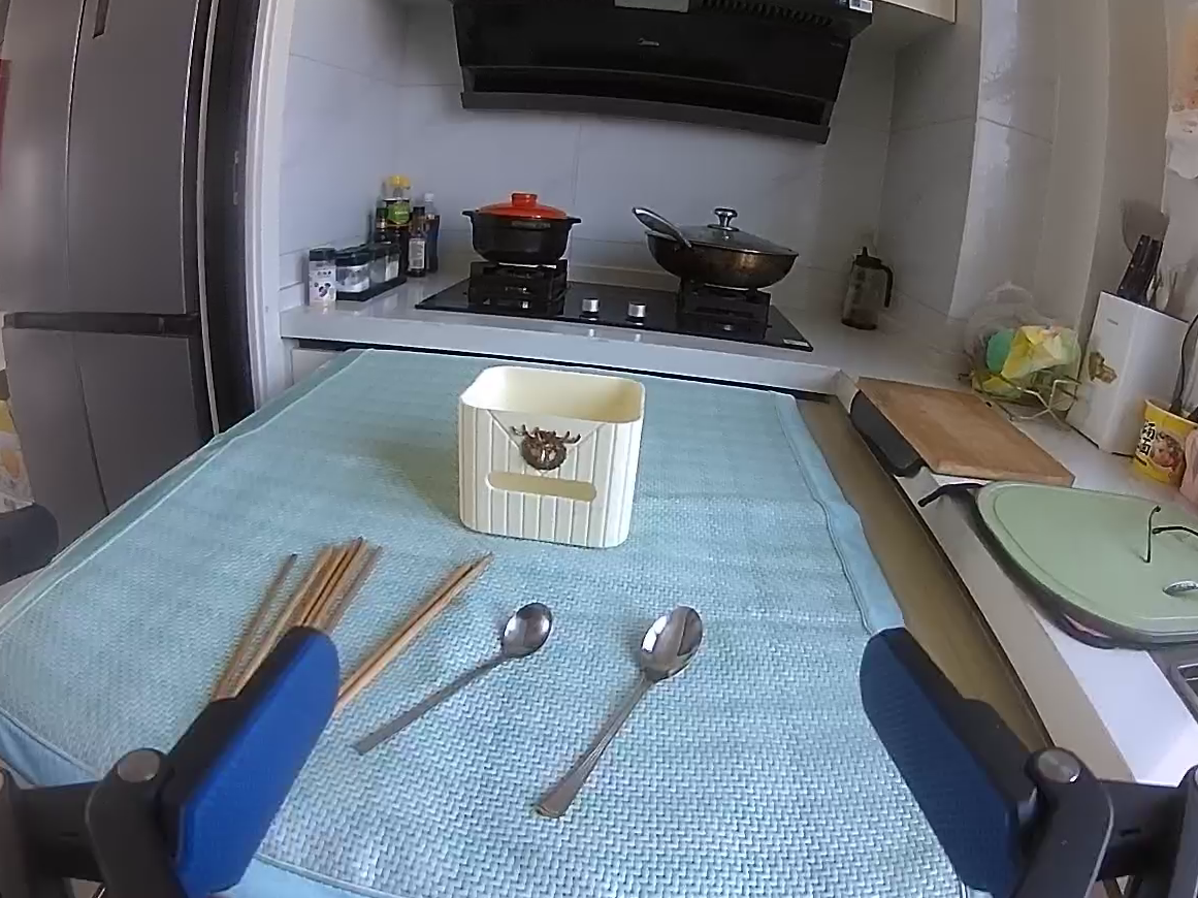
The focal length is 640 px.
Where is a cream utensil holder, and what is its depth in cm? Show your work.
Position in the image: (546, 442)
Edge pixels: (459, 446), (636, 465)
Span in pixels = sqrt((636 - 459)^2 + (465 - 446)^2) = 178 px
Real span: about 15.6 cm
Depth = focal length * real span / span in pixels = 640 * 15.6 / 178 = 56.1 cm
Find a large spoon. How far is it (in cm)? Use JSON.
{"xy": [672, 638], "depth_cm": 44.0}
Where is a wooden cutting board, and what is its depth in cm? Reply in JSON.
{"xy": [953, 428], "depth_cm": 73.3}
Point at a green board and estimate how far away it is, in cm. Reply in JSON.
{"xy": [1079, 545], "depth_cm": 47.5}
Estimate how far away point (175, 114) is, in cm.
89.0
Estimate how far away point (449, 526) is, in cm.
58.9
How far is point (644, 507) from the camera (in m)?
0.66
